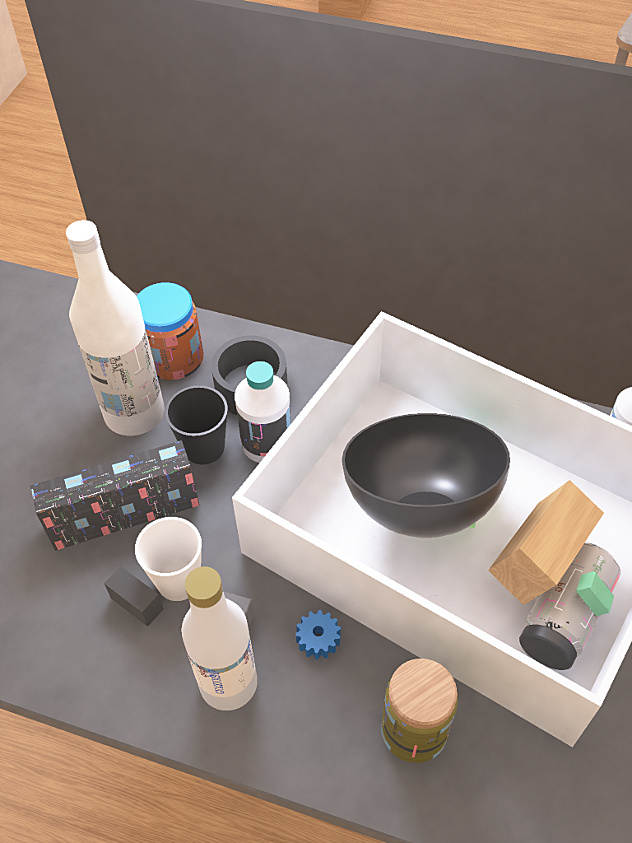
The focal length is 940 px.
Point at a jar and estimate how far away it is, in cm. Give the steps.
Location: (419, 710)
Opposite edges: (384, 705), (454, 716)
Span in the image = √((454 − 384)² + (716 − 705)²) = 71 px
Physical span ≈ 6.3 cm
Distance = focal length × physical span / span in the image = 940 × 6.3 / 71 = 83.4 cm
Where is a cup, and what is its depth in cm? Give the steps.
Location: (169, 554)
Opposite edges: (168, 517), (168, 598)
Span in the image = 598 − 517 = 81 px
Physical span ≈ 9.0 cm
Distance = focal length × physical span / span in the image = 940 × 9.0 / 81 = 104.4 cm
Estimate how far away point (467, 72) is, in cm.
126.4
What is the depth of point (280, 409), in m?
1.051
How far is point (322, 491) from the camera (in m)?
1.096
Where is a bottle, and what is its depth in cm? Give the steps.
Location: (262, 410)
Opposite edges: (237, 415), (290, 407)
Span in the image = √((290 − 237)² + (415 − 407)²) = 54 px
Physical span ≈ 6.1 cm
Distance = focal length × physical span / span in the image = 940 × 6.1 / 54 = 106.2 cm
